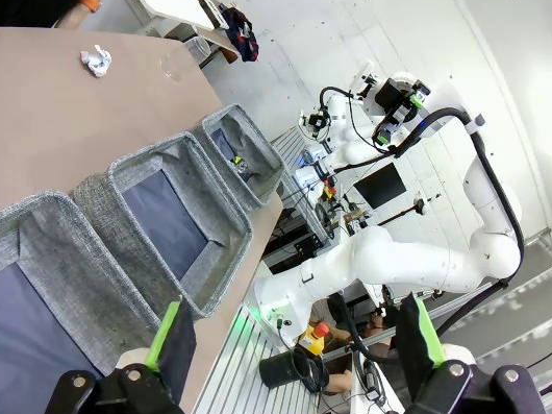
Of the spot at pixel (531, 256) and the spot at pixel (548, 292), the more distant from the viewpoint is the spot at pixel (531, 256).
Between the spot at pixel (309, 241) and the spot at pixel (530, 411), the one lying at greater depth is the spot at pixel (309, 241).
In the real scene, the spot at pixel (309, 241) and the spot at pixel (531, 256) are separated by nine feet, point to point.
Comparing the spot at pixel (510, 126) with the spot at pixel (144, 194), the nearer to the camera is the spot at pixel (144, 194).
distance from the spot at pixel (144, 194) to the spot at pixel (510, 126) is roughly twelve feet
